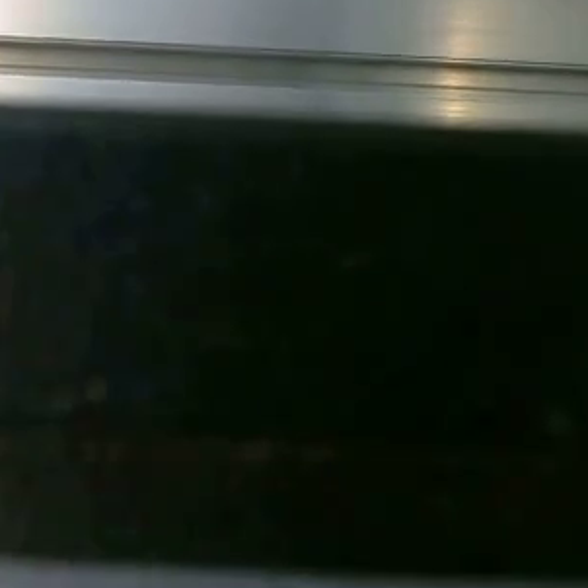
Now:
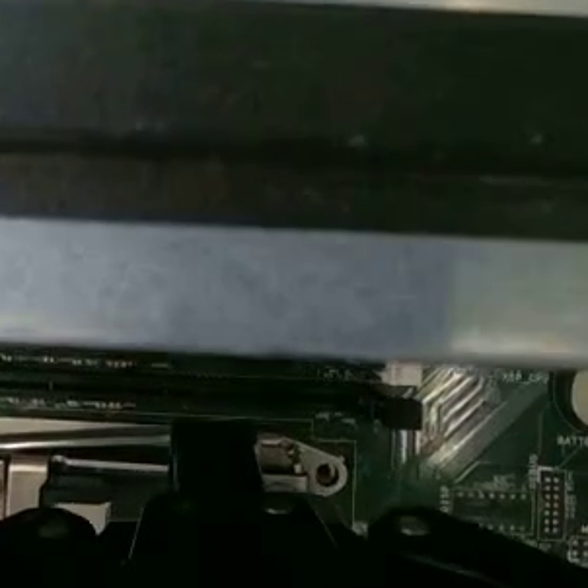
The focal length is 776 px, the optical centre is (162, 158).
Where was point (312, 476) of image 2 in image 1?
hidden
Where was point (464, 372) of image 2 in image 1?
hidden
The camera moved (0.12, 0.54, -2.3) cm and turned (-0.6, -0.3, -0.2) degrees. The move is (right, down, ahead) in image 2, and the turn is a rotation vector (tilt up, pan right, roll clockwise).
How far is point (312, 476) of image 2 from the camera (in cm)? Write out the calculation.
In image 1: hidden, so can't triangulate
Estimated depth ≈ 18.3 cm
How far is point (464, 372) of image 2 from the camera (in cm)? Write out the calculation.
In image 1: hidden, so can't triangulate
Estimated depth ≈ 18.6 cm
